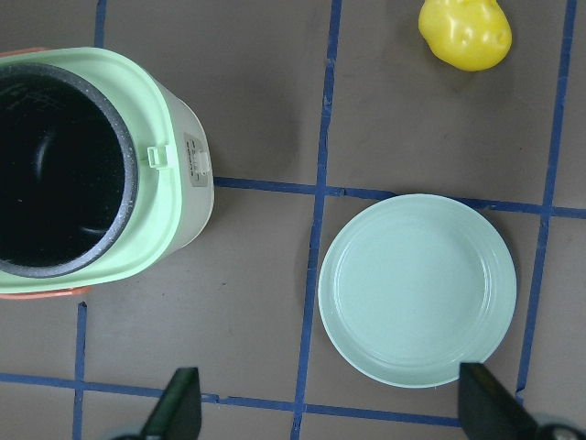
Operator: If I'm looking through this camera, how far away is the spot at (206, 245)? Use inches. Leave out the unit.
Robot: 18.1
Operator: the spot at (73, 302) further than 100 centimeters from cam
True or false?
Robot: False.
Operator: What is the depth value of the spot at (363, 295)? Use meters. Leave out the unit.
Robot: 0.450
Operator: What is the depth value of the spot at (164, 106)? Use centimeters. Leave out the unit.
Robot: 29.1
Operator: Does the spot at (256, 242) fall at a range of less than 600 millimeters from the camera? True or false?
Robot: True.
